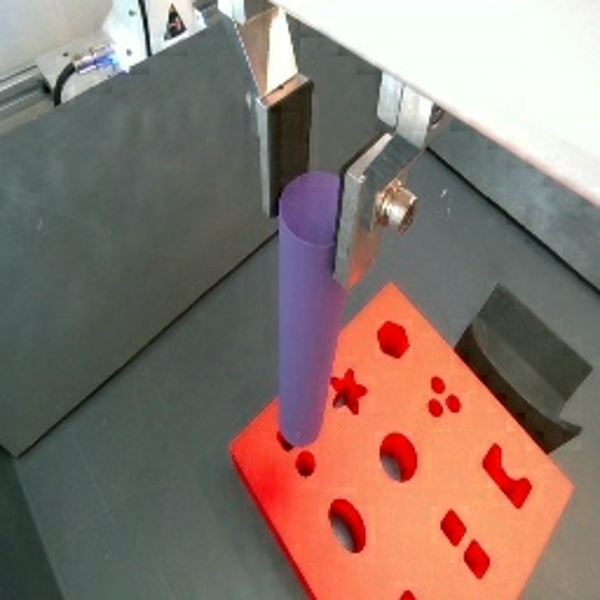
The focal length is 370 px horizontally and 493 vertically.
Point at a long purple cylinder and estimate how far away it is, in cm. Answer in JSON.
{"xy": [303, 317], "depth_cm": 17.7}
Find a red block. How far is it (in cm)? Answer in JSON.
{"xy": [434, 481], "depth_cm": 32.8}
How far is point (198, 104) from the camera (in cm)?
42.5
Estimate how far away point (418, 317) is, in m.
0.401
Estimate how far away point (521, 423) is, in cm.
37.3
